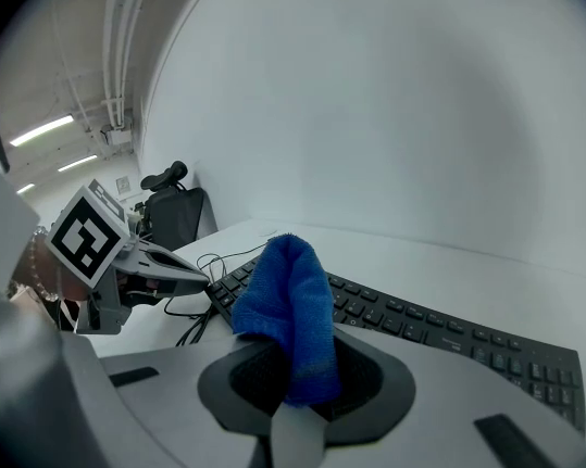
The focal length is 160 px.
How far back from the lens is the point at column 334, row 149 in cm? Tell me briefly. That's 34.1 centimetres.
Estimate how far the point at column 213, row 136 lies from the point at column 232, row 100 in the physical scene. Answer in cm. Tell me briefly. Looks like 20.2 centimetres.
Does the point at column 232, row 100 appear closer to the camera than the point at column 360, row 109 in this picture? Answer yes or no. no
Estimate, in the real 3D scene, the distance from the point at column 334, row 149 to the point at column 248, row 90. Answer in cm. Tell me briefly. 36.3 centimetres or so.
Kindly provide the distance between the point at column 413, row 337 and the point at column 370, row 198. Answer in cm. Tell me briefly. Just about 28.0 centimetres.
which one is more distant the point at column 213, row 136 or the point at column 248, row 90
Tell me briefly. The point at column 213, row 136, by depth.
